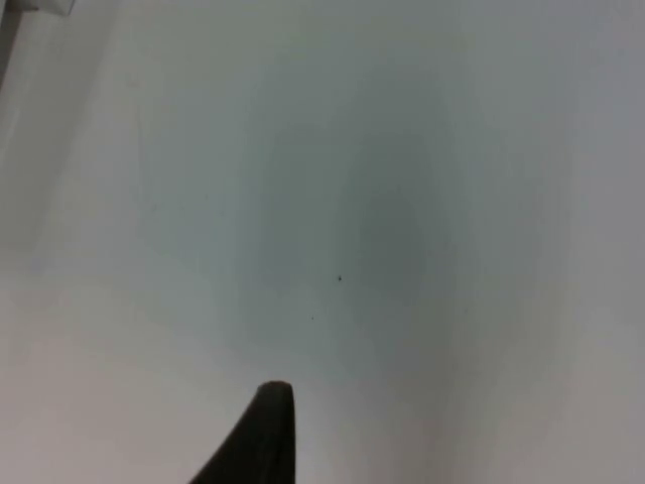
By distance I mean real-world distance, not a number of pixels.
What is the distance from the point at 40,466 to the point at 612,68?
1.279 feet

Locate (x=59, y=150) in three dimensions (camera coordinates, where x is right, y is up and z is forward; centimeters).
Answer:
(-15.1, 6.3, 35.8)

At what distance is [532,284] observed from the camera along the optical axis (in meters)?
0.342

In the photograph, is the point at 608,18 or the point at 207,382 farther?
the point at 608,18

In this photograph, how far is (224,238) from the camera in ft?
1.142

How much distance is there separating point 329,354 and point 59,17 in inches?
10.17

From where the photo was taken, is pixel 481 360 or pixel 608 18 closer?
pixel 481 360

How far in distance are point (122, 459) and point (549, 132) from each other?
0.978 feet

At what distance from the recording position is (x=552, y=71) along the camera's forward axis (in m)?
0.364

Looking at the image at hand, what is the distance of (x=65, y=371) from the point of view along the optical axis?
0.335m

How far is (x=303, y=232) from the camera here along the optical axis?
0.348m

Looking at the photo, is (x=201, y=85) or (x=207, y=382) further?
(x=201, y=85)

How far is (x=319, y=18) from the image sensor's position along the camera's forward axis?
37.2 cm

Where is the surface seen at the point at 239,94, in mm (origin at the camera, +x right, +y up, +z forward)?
(-48, 98, 364)

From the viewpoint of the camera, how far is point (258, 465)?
0.087 m

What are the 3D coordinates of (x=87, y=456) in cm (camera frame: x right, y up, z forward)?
(-12.3, -10.4, 32.7)

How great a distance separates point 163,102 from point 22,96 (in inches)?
3.27

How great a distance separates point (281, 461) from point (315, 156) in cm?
27.8

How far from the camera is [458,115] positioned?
36.0 centimetres

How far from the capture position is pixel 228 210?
0.351m

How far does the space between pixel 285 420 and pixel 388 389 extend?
0.240 metres
